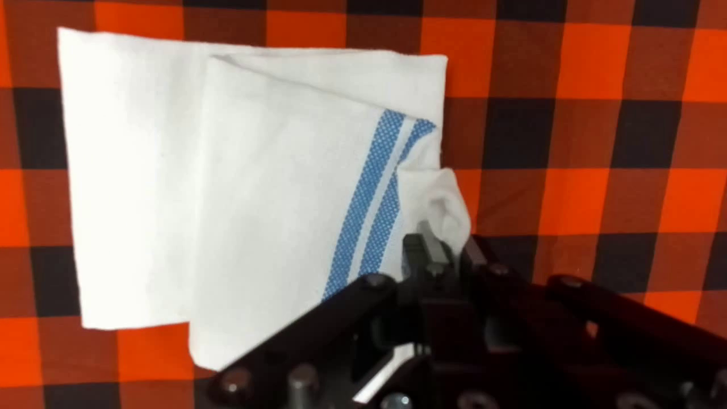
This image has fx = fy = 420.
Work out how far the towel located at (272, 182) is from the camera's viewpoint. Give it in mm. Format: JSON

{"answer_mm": 216}

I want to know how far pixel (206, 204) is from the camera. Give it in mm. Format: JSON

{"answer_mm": 216}

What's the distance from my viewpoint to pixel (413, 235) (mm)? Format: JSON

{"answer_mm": 166}

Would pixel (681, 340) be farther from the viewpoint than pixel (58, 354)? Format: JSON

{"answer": false}

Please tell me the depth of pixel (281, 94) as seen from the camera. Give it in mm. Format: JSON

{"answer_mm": 206}

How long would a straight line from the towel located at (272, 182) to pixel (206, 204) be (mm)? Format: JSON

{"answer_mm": 36}

